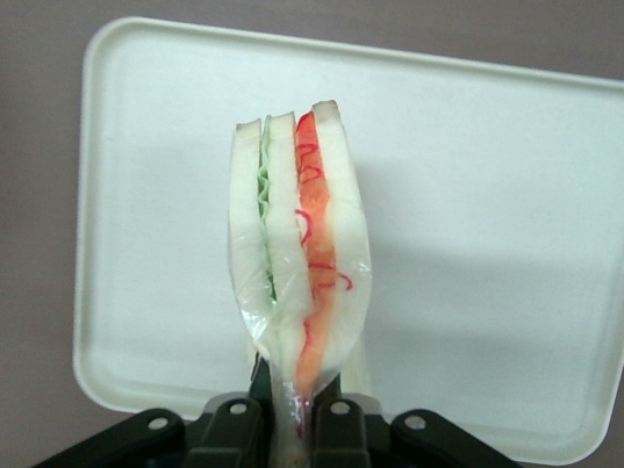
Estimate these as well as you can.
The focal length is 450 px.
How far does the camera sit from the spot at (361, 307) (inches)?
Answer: 5.4 in
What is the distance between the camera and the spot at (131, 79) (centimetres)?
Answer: 29.8 cm
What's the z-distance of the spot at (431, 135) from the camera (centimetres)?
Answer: 29.1 cm
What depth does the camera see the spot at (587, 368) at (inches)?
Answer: 12.2 in
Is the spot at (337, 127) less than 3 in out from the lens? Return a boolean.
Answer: false
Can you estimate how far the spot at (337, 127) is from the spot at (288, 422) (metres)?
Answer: 0.098 m
